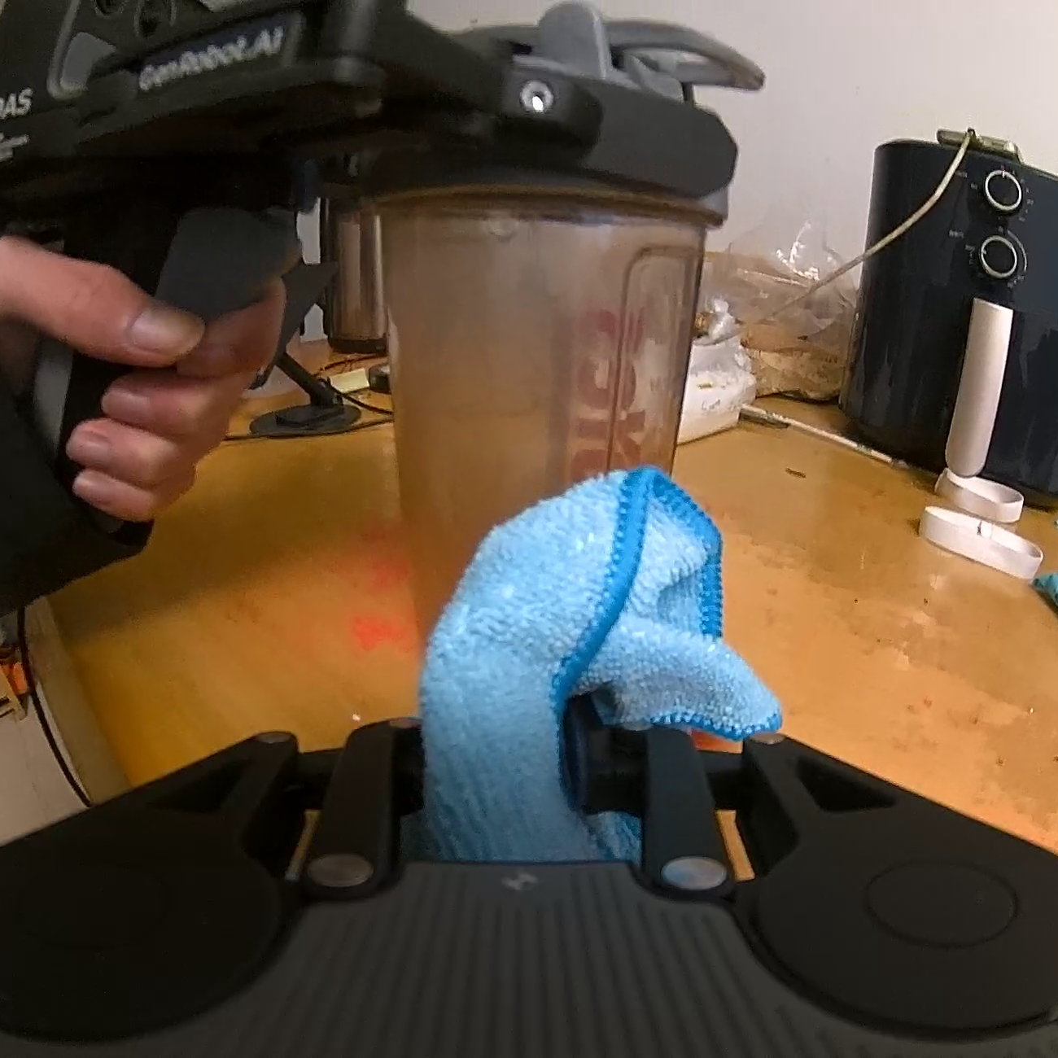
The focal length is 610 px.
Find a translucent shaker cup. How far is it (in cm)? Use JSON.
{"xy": [537, 359], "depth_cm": 12.9}
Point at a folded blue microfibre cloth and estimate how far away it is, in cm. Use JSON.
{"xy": [586, 603], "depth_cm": 10.0}
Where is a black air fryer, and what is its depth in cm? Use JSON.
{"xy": [985, 326], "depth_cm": 30.8}
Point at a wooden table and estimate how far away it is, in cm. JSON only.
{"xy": [887, 652], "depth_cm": 22.0}
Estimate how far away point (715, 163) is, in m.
0.099
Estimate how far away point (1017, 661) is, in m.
0.209
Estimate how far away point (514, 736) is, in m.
0.092
